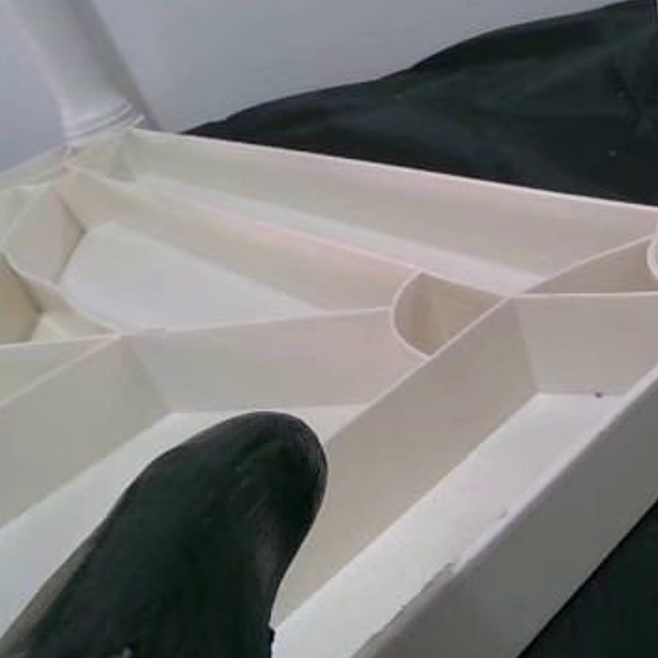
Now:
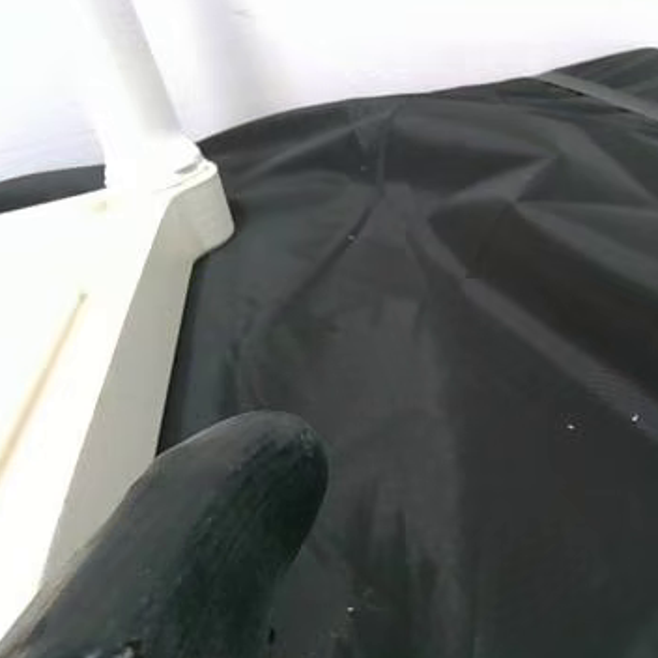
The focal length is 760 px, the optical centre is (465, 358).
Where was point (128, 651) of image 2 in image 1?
on the gripper
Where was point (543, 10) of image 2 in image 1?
out of view
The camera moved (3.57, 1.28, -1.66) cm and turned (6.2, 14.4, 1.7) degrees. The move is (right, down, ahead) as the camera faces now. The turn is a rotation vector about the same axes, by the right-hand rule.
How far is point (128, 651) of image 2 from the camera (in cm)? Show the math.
Match in image 1: it moves with the camera, so can't triangulate
Depth by eye ≈ 5.9 cm
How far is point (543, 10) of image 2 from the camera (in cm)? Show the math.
Match in image 1: out of view, so can't triangulate
Depth by eye ≈ 50.7 cm
